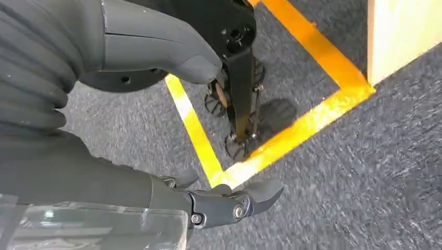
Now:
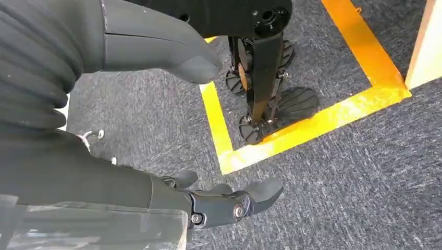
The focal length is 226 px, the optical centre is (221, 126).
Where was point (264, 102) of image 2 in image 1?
[245, 117]
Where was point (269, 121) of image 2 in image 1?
[253, 136]
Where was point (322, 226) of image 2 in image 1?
[324, 230]
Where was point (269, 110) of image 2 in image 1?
[251, 125]
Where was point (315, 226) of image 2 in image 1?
[317, 232]
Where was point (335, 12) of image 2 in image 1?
[294, 29]
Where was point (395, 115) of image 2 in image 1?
[367, 110]
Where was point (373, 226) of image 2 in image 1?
[372, 220]
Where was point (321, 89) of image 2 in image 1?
[296, 98]
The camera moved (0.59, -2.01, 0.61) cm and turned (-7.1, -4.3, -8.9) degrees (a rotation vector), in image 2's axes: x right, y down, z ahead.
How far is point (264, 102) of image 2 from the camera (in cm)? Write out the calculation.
In image 1: (245, 117)
Lens distortion: small
Corrected for the turn = (245, 117) rotated by (7.1, 4.3, 8.9) degrees = (266, 94)
Disparity in y = 94 − 102 = -8 px, too small to triangulate
Depth ≈ 52.1 cm
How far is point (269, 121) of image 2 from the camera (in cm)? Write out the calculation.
In image 1: (253, 136)
Lens distortion: small
Corrected for the turn = (253, 136) rotated by (7.1, 4.3, 8.9) degrees = (271, 114)
Disparity in y = 114 − 121 = -7 px, too small to triangulate
Depth ≈ 62.1 cm
